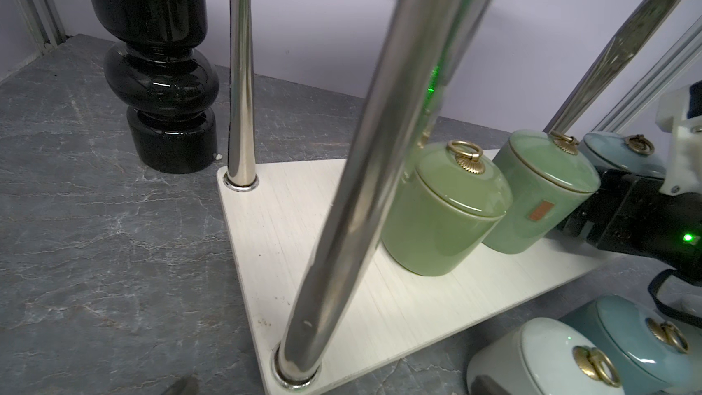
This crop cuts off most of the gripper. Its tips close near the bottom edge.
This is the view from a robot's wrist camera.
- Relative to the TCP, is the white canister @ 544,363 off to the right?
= Yes.
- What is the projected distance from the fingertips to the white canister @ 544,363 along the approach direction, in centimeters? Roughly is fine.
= 7
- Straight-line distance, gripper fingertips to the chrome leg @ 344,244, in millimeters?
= 53
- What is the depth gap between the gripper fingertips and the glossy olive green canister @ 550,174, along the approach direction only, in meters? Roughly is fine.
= 0.15
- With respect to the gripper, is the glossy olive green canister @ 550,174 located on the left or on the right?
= right
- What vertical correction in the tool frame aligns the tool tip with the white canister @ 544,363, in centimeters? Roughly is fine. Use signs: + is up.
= -7
